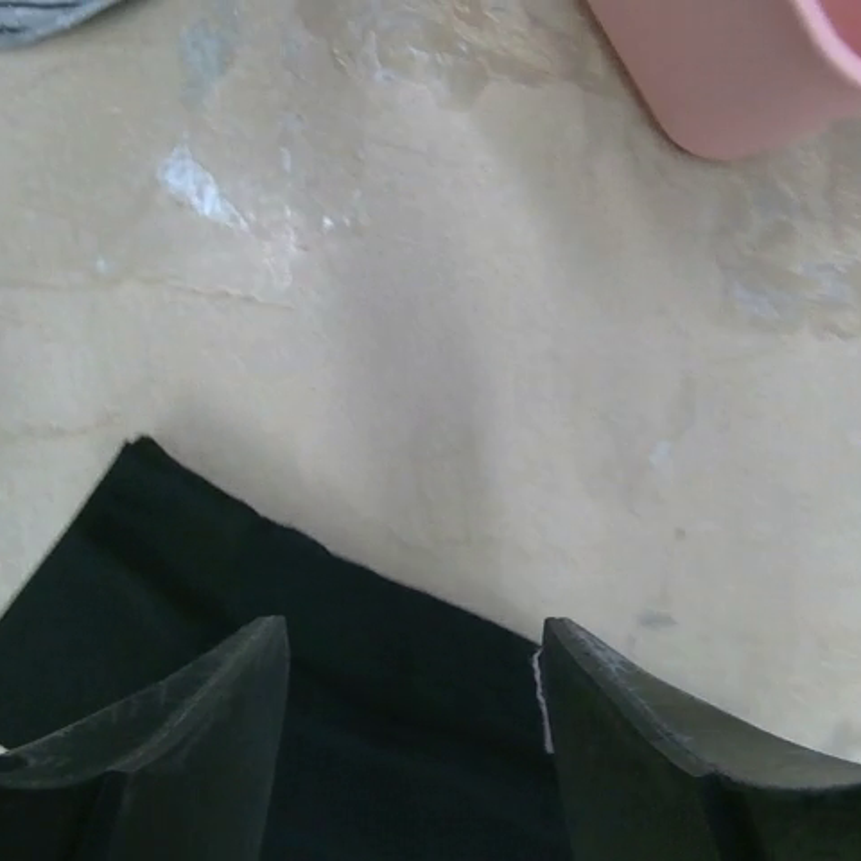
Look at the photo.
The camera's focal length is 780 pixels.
(1) Down or up in the picture: which way must the pink tray @ x=752, y=70 go to end up at the cloth @ x=415, y=770?
Solution: Down
(2) which way from the pink tray @ x=752, y=70 is the gripper in the image, left or right?
Solution: Left
(3) Picture the gripper moving 0.04 metres forward the way it points: would its fingertips end up short of the pink tray @ x=752, y=70? (yes/no)
Solution: Yes
(4) Keeping the cloth @ x=415, y=770 where it is, which way must the pink tray @ x=752, y=70 be moved to reach it, right or left?
Solution: Left
